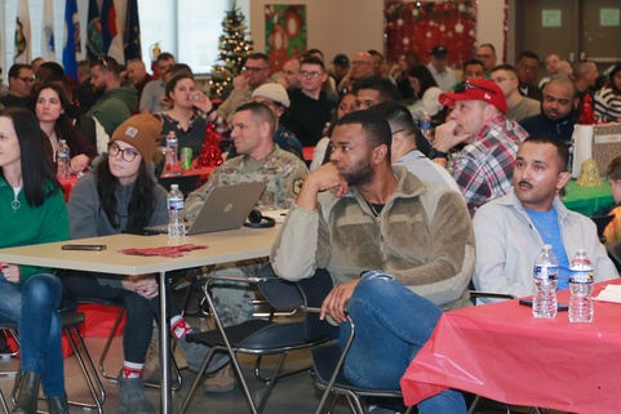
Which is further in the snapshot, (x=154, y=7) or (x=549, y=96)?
(x=154, y=7)

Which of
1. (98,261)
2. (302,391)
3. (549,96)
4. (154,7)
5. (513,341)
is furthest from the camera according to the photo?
(154,7)

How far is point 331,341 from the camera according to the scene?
5.10 meters

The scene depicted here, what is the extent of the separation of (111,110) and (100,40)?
583cm

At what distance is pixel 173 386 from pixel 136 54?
10.4m

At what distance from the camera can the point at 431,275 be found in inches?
189

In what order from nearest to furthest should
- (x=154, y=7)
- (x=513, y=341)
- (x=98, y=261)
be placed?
1. (x=513, y=341)
2. (x=98, y=261)
3. (x=154, y=7)

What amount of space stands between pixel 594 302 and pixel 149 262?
1623 mm

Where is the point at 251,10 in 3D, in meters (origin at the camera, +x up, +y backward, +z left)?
(2.34, -18.26, 0.71)

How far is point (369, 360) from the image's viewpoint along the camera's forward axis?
4633 millimetres

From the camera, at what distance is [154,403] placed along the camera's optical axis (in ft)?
20.9

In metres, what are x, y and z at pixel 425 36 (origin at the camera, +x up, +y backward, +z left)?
(2.11, -19.06, -1.42)

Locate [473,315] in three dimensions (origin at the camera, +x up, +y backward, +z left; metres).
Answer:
(-0.30, -4.22, -0.44)

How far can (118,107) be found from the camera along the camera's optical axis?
10.7 meters

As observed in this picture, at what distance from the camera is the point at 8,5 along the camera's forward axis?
621 inches

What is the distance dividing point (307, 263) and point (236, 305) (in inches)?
60.1

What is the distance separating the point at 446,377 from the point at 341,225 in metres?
0.95

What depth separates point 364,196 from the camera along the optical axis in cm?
499

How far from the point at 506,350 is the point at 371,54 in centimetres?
1104

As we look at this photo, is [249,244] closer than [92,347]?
Yes

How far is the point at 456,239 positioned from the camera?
16.1 ft

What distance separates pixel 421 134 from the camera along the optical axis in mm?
7375

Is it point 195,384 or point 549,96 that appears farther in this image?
point 549,96
